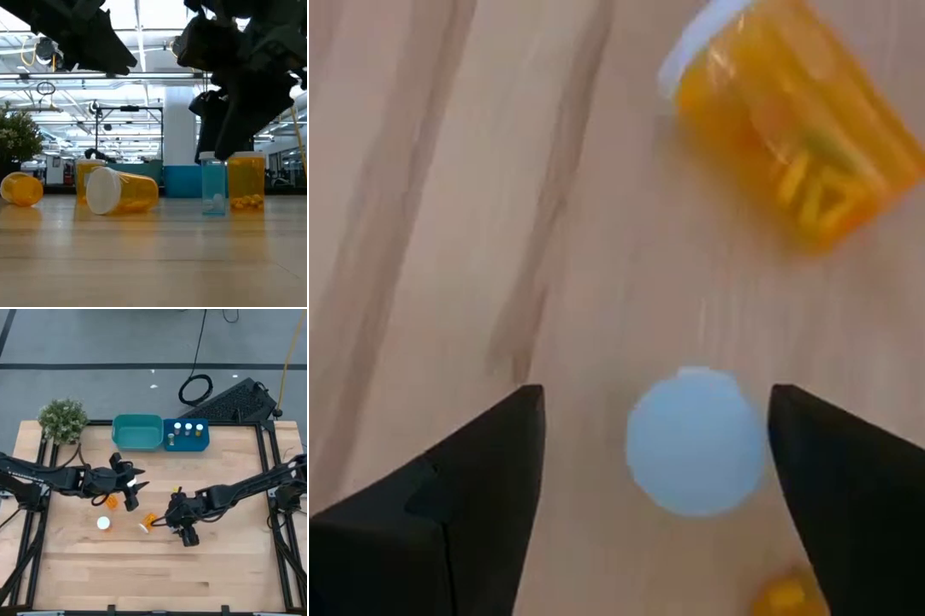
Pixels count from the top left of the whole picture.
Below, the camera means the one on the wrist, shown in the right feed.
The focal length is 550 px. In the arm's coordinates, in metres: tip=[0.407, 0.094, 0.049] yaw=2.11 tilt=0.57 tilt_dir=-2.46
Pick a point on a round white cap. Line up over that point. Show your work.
Round white cap: at (696, 442)
Spot straight below the gripper: (655, 404)
Error right in the picture ≈ 0.007 m
Error up in the picture ≈ -0.008 m
Picture right, in the arm's axes = (cos(yaw), sin(yaw)) = (cos(2.11), sin(2.11)) = (-0.513, 0.858)
Picture up, in the arm's axes = (-sin(yaw), cos(yaw)) = (-0.858, -0.513)
Move = error right · picture right + error up · picture up = 0.007 · (-0.513, 0.858) + (-0.008) · (-0.858, -0.513) = (0.003, 0.010) m
Target = tip + move = (0.407, 0.094) + (0.003, 0.010) = (0.410, 0.104) m
Length of the move = √(0.003² + 0.010²) = 0.010 m
Lined up already (within 0.02 m)? 0.010 < 0.02, so yes
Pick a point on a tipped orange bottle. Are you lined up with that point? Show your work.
Tipped orange bottle: at (800, 113)
Spot straight below the gripper: (655, 404)
Error right in the picture ≈ 0.038 m
Error up in the picture ≈ 0.074 m
Picture right, in the arm's axes = (cos(yaw), sin(yaw)) = (cos(2.11), sin(2.11)) = (-0.513, 0.858)
Picture up, in the arm's axes = (-sin(yaw), cos(yaw)) = (-0.858, -0.513)
Move = error right · picture right + error up · picture up = 0.038 · (-0.513, 0.858) + 0.074 · (-0.858, -0.513) = (-0.083, -0.005) m
Target = tip + move = (0.407, 0.094) + (-0.083, -0.005) = (0.324, 0.089) m
Length of the move = √((-0.083)² + (-0.005)²) = 0.083 m
Lined up (within 0.02 m)? 0.083 ≥ 0.02, so no
